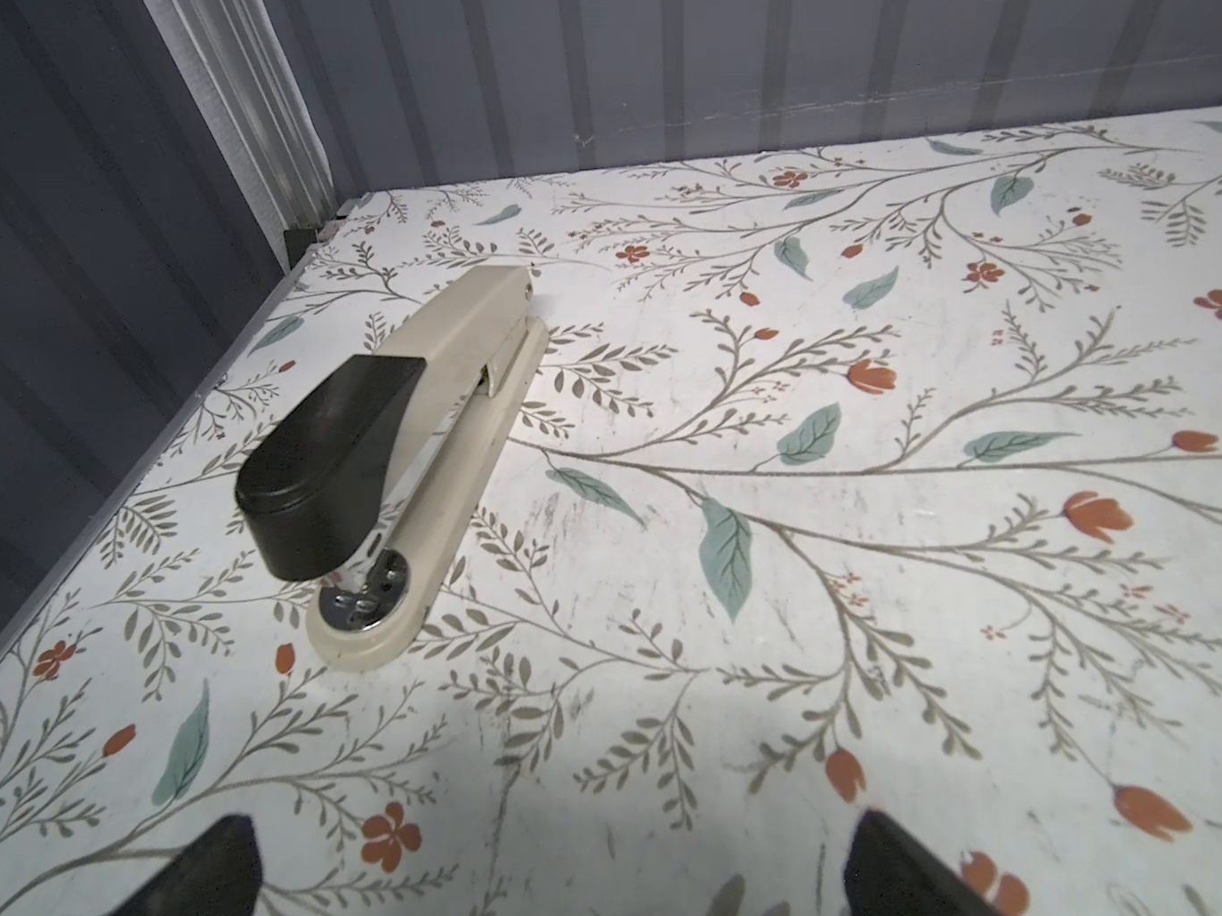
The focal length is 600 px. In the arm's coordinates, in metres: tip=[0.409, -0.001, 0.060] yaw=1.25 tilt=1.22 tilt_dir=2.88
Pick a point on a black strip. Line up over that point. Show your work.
Black strip: at (36, 419)
Spot straight below the gripper: (586, 909)
Error right in the image ≈ -0.253 m
Error up in the image ≈ 0.195 m
Image right, in the arm's axes = (cos(yaw), sin(yaw)) = (cos(1.25), sin(1.25)) = (0.315, 0.949)
Image up, in the arm's axes = (-sin(yaw), cos(yaw)) = (-0.949, 0.315)
Move = error right × image right + error up × image up = -0.253 × (0.315, 0.949) + 0.195 × (-0.949, 0.315) = (-0.265, -0.179) m
New position = tip + move = (0.409, -0.001) + (-0.265, -0.179) = (0.144, -0.180) m
Length of the move = √((-0.265)² + (-0.179)²) = 0.320 m
Lined up before the move (within 0.02 m)? 0.320 ≥ 0.02, so no
